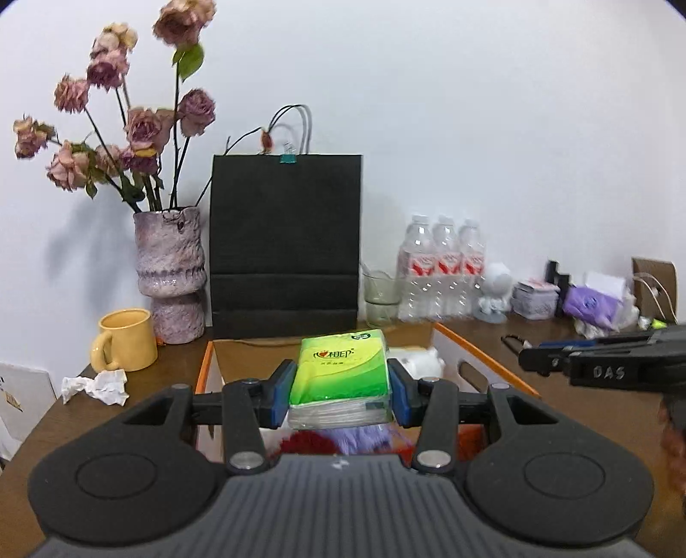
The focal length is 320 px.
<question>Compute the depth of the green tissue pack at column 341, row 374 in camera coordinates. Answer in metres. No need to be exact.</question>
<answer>Its depth is about 0.14 m.</answer>
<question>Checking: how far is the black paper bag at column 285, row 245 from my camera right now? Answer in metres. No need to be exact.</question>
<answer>I'd say 0.52 m.</answer>
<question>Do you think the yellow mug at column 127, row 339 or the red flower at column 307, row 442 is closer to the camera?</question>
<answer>The red flower, I think.</answer>
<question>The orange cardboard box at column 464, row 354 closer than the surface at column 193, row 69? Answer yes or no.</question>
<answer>no</answer>
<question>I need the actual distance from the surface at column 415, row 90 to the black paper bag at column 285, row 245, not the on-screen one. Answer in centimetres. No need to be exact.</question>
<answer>Roughly 44 cm.</answer>
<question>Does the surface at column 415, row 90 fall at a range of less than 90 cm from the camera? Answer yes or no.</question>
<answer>yes</answer>
